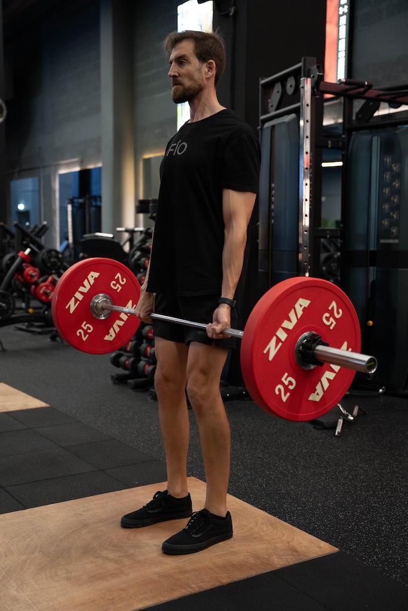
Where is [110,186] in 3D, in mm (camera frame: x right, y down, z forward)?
(-1399, -1790, 9273)

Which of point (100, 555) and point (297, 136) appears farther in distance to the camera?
point (297, 136)

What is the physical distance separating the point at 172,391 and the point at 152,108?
7789 mm

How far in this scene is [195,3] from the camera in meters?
5.93

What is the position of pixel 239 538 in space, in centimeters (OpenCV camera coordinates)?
(10, 68, 179)

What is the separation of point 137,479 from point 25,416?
1.15 m

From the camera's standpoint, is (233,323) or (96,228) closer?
(233,323)

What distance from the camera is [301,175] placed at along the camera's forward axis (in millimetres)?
3029

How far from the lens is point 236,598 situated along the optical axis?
4.95 feet

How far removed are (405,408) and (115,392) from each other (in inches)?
69.1

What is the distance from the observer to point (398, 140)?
3648mm

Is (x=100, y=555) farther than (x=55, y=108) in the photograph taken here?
No

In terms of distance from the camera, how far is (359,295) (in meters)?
3.88

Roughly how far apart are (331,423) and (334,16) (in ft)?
17.6

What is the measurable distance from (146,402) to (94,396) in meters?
0.39

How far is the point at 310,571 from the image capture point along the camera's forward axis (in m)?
1.65

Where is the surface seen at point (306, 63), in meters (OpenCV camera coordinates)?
(0.50, -1.19, 3.04)

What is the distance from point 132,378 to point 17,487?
190 cm

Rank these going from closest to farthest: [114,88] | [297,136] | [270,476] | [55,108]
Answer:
1. [270,476]
2. [297,136]
3. [114,88]
4. [55,108]

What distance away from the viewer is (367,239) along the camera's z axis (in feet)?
12.6

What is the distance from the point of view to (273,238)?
3391mm

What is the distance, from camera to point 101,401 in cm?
369

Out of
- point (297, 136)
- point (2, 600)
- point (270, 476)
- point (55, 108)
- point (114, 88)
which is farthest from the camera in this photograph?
point (55, 108)
